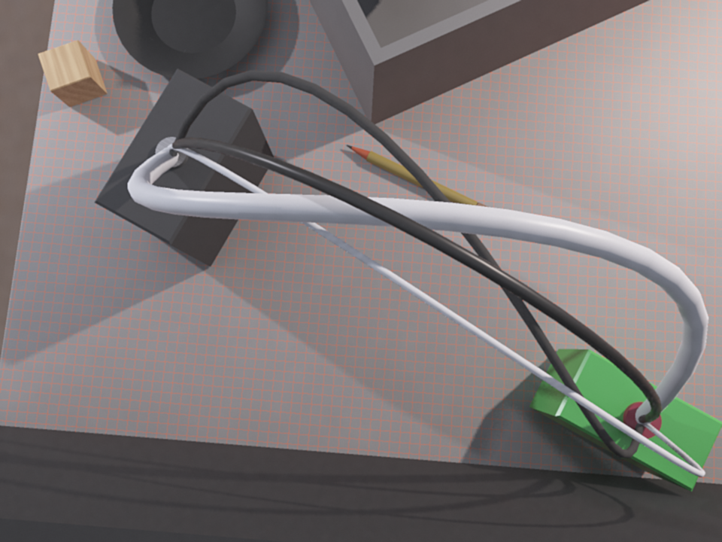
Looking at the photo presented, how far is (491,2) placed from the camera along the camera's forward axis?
17.30 inches

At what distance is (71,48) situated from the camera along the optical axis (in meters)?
0.522

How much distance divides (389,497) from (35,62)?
0.982m

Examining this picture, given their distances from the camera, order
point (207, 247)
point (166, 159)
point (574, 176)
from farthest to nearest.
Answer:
1. point (574, 176)
2. point (207, 247)
3. point (166, 159)

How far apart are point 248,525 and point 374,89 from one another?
0.327 metres

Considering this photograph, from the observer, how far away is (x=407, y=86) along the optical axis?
50.1 centimetres

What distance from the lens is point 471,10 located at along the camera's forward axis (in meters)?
0.438

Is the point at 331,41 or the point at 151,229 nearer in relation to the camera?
the point at 151,229

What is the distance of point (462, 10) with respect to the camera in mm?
563

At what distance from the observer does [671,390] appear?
400 millimetres

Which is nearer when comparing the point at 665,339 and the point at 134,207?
the point at 134,207

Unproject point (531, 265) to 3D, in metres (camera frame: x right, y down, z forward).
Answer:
(0.150, -0.005, 0.537)

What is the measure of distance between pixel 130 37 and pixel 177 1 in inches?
2.21

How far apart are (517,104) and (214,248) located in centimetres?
30.1

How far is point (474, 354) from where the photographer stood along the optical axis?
527 mm

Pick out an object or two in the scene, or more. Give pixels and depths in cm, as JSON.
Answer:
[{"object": "block", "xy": [72, 74], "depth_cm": 51.9}]

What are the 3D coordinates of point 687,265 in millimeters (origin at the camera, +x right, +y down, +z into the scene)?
(288, -5, 537)

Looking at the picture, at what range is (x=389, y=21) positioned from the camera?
0.562 metres
